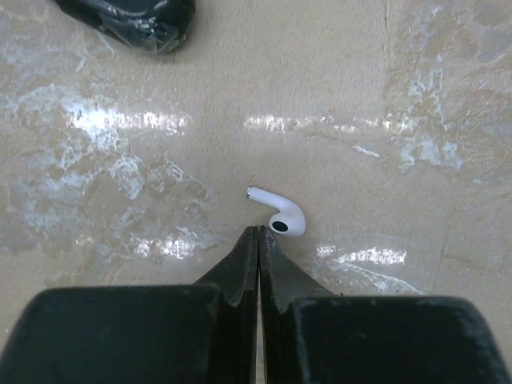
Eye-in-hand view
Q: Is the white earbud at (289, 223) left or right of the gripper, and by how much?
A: 1.4 centimetres to the right
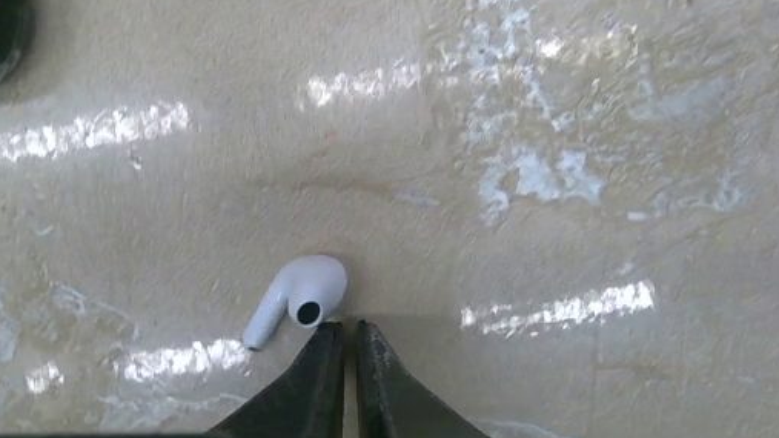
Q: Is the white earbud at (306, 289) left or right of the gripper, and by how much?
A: 1.0 centimetres to the left
